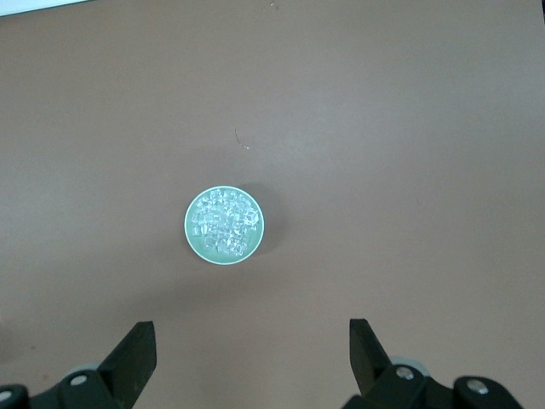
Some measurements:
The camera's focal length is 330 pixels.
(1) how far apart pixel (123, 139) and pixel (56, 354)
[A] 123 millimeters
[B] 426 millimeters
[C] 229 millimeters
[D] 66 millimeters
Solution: B
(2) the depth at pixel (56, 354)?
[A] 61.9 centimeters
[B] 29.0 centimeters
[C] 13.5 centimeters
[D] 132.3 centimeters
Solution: A
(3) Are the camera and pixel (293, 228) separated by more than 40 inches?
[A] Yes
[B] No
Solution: B
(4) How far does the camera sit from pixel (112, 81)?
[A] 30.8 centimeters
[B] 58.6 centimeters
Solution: B
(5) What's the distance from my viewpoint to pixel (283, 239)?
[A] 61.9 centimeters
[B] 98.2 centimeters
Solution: A
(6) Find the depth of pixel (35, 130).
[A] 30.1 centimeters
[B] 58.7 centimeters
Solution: B
